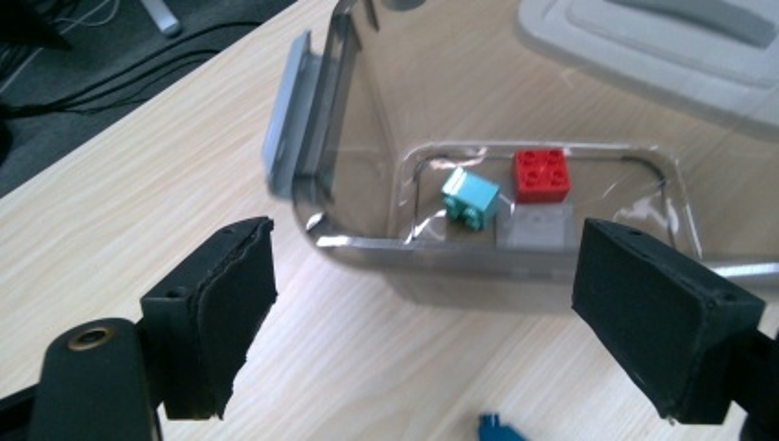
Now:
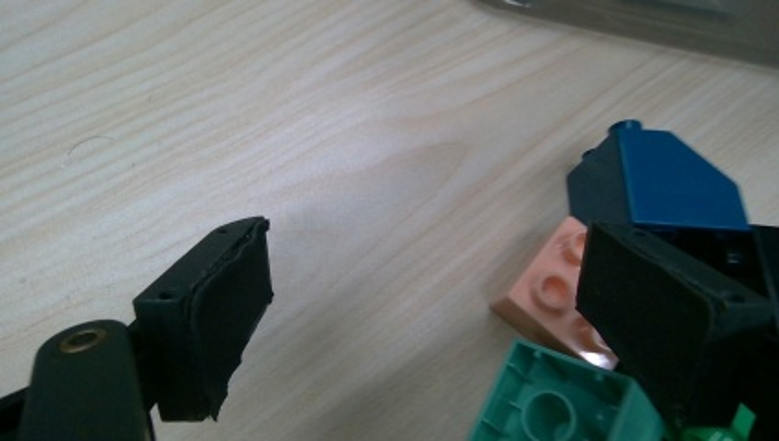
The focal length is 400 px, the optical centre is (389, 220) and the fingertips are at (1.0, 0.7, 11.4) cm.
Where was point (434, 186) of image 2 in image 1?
out of view
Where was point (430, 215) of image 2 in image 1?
out of view
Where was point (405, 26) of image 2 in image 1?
[364, 323]
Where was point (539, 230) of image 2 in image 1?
out of view
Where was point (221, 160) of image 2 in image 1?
out of view
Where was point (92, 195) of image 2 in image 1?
out of view
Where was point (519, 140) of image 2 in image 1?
[441, 403]
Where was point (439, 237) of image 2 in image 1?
out of view
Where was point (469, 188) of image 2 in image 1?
out of view
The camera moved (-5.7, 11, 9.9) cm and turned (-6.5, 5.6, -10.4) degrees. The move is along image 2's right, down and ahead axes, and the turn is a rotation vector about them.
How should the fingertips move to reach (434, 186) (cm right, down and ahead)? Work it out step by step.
Match in image 1: out of view, so can't triangulate
Depth by eye ≈ 13.8 cm
Right of the camera = (x - centre x) · depth / focal length = (434 - 389) · 13.8 / 400 = 1.6 cm
Down from the camera = (y - centre y) · depth / focal length = (186 - 220) · 13.8 / 400 = -1.2 cm
Offset = (right, down, depth) - fingertips = (1.6, -1.2, 13.8) - (1.0, 0.7, 11.4) = (0.6, -1.9, 2.4) cm
Between the fingers? no
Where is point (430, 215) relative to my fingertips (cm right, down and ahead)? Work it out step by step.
Match in image 1: out of view, so can't triangulate
Depth by eye ≈ 13.4 cm
Right of the camera = (x - centre x) · depth / focal length = (430 - 389) · 13.4 / 400 = 1.4 cm
Down from the camera = (y - centre y) · depth / focal length = (215 - 220) · 13.4 / 400 = -0.2 cm
Offset = (right, down, depth) - fingertips = (1.4, -0.2, 13.4) - (1.0, 0.7, 11.4) = (0.4, -0.9, 2.0) cm
Between the fingers? no
